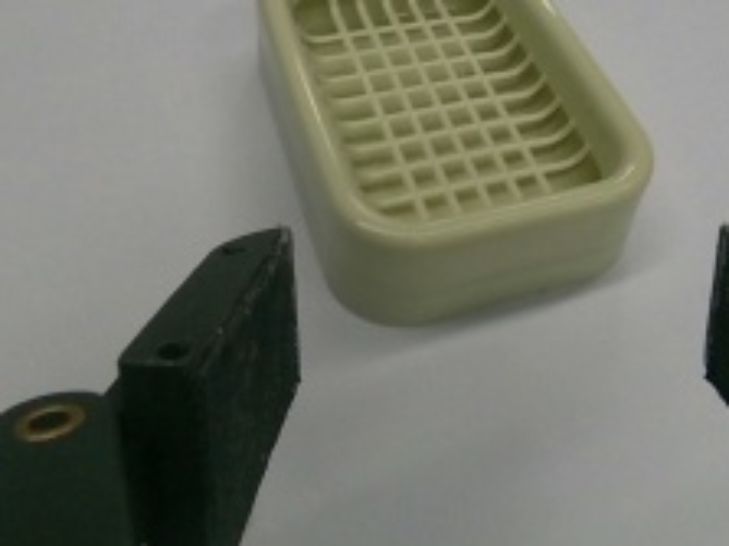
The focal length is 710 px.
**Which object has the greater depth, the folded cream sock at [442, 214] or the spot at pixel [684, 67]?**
folded cream sock not found

**Range to the dish at [452, 122] in centimetres?**
20.7

**distance camera the spot at pixel [292, 116]
Give it in centimetres.**
19.0

